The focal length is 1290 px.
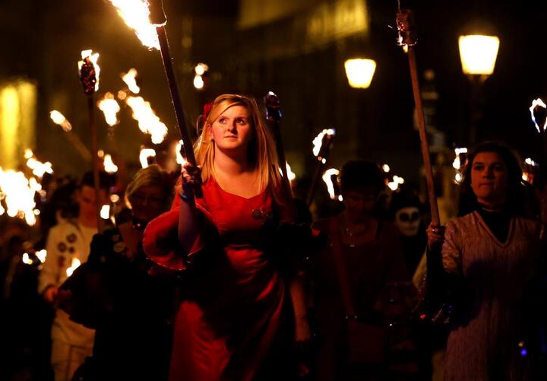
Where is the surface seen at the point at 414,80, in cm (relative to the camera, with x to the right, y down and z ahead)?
(78, -61, 717)

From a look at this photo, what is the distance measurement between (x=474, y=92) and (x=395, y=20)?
8770mm

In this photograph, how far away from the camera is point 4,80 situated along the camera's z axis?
2636 centimetres

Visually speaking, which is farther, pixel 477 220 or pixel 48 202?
pixel 48 202

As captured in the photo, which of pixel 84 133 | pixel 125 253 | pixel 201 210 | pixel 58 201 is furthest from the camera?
pixel 84 133

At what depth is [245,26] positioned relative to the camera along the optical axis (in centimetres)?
4692

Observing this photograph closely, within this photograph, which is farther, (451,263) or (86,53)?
(86,53)

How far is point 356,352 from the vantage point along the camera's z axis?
931 cm

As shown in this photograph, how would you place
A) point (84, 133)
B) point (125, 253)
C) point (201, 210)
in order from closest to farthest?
point (201, 210), point (125, 253), point (84, 133)

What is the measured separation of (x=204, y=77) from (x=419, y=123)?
2115mm

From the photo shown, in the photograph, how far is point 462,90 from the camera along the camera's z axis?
118 ft

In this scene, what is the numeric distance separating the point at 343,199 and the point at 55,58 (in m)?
26.9

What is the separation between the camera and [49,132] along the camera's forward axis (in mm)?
31823

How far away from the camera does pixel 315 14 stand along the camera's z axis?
128 ft

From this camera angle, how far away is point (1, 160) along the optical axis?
24.1 m

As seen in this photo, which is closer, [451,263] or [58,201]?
[451,263]

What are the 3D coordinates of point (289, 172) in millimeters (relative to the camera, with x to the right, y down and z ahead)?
(127, -142, 10070)

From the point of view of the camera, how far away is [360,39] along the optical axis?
35.0 m

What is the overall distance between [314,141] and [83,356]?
266 cm

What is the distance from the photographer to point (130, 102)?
11765 millimetres

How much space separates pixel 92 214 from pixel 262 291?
13.4 feet

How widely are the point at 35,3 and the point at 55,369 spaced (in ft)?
78.1

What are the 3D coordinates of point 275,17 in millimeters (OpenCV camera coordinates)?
(65, -5905, 44055)
